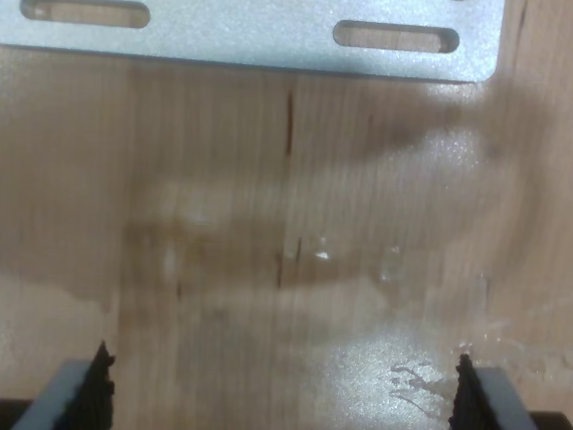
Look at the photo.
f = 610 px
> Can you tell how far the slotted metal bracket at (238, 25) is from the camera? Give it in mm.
153 mm
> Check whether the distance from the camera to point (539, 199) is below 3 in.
nope
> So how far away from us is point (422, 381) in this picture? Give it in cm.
18.1 cm
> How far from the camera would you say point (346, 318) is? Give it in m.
0.175 m
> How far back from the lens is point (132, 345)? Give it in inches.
6.9 in
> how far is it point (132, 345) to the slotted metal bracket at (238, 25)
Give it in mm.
93 mm
